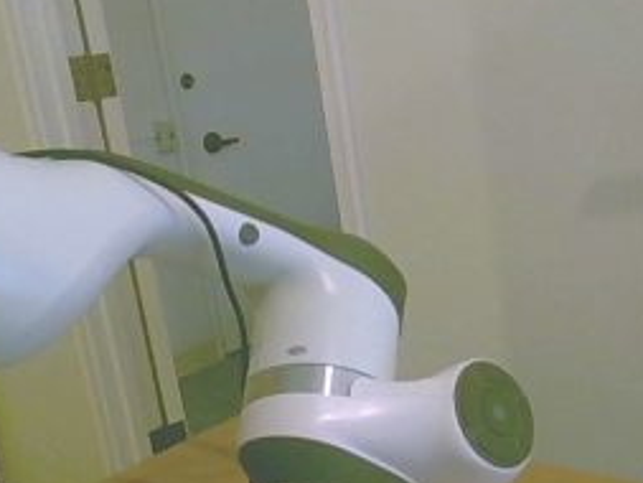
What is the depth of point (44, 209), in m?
0.476
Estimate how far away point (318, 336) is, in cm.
61.3
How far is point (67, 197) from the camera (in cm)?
49.3
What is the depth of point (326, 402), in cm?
59.1
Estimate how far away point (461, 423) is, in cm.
59.0
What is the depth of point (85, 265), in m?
0.488
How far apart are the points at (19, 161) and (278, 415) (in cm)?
20.3
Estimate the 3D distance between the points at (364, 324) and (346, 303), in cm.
1.7
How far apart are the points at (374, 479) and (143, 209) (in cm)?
20.5
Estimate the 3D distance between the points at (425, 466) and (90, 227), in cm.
23.9
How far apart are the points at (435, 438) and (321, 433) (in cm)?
6.7
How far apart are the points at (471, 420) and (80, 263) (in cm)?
23.9
